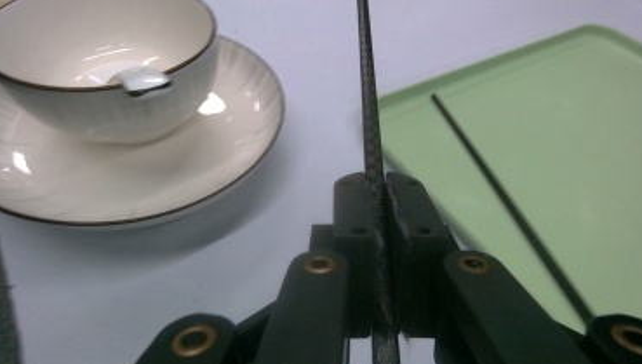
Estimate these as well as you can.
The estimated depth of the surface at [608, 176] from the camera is 278 millimeters.
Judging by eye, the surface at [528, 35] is 416 millimeters from the camera.
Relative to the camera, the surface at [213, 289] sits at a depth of 194 millimeters.
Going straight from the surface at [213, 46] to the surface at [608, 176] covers 297 millimeters.
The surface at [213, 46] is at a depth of 211 millimeters.
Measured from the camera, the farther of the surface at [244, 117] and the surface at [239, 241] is the surface at [244, 117].
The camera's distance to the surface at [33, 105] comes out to 185 millimeters.
